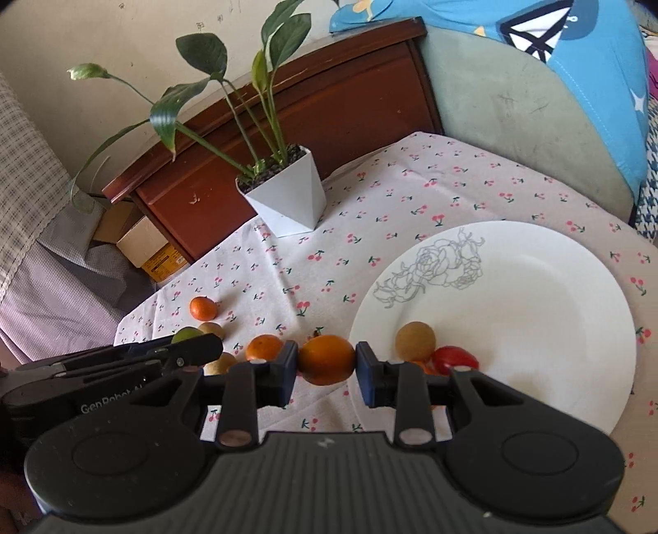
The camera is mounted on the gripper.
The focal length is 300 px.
<question>Please compute the straight-line distance between the glossy white ceramic plate @ [535, 296] and the tabletop @ [411, 197]. Give it in mm. Roughly is fine.</question>
<answer>183 millimetres</answer>
<question>Not the pixel distance, the real one: how far is the spot at pixel [161, 117] from the spot at pixel [119, 117] (mm)? Roughly is fine.</question>
<answer>671 millimetres</answer>
<question>Could you estimate how far the glossy white ceramic plate @ [535, 296] is from the camera (mm)? Roughly is fine.</question>
<answer>181 millimetres</answer>
<question>camera to the spot at pixel [560, 328] distance pls
Give it in mm. Roughly is fine.</question>
<answer>158 millimetres</answer>
<question>Give me the depth of the spot at pixel [161, 117]. Give it in mm. Roughly is fine.</question>
<answer>151 millimetres</answer>
<question>Does the orange @ [326, 360] lie farther from the camera than the tabletop @ [411, 197]?</question>
<answer>nope</answer>
<question>Could you estimate how far the brown fruit @ [415, 341] is from the camera (mm)? Roughly is fine.</question>
<answer>181 millimetres</answer>
<question>quick q: the spot at pixel [300, 134] under 800 millimetres from the cam?</question>
<answer>yep</answer>
